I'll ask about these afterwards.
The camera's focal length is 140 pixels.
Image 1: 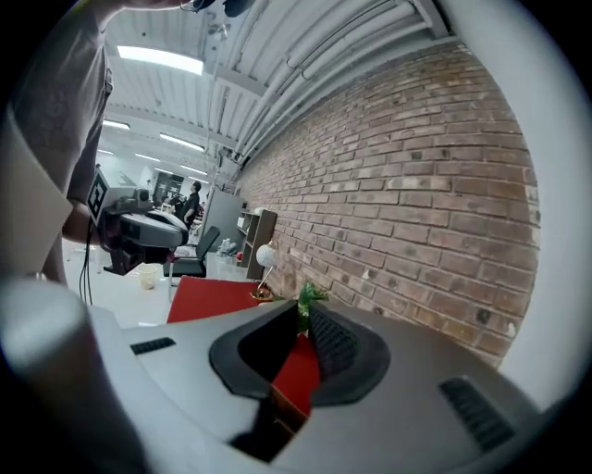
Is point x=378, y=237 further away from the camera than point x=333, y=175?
no
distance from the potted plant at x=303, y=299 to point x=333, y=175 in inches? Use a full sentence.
Between the potted plant at x=303, y=299 and point x=333, y=175, the distance is 25 inches.
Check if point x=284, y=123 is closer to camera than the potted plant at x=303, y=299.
no
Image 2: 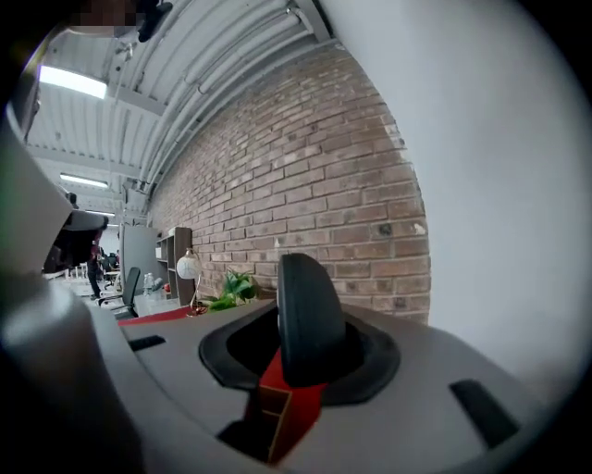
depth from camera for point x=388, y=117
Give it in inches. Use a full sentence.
The depth at point x=388, y=117 is 15 inches.
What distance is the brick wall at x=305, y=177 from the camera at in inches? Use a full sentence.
The brick wall at x=305, y=177 sits 21 inches from the camera.
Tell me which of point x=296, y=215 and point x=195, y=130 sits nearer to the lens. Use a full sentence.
The nearer to the camera, of point x=296, y=215 and point x=195, y=130, is point x=296, y=215.
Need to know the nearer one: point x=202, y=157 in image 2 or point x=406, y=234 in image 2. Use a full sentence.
Comparing how far point x=202, y=157 in image 2 and point x=406, y=234 in image 2 are from the camera, the nearer is point x=406, y=234 in image 2.
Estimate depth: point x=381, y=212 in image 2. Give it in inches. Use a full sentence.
Point x=381, y=212 in image 2 has a depth from the camera of 16 inches.
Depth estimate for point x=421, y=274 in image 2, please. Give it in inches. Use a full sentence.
The z-distance from the camera to point x=421, y=274 in image 2 is 13 inches.
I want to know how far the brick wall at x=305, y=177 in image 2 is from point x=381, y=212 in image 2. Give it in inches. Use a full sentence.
Between the brick wall at x=305, y=177 in image 2 and point x=381, y=212 in image 2, the distance is 12 inches.
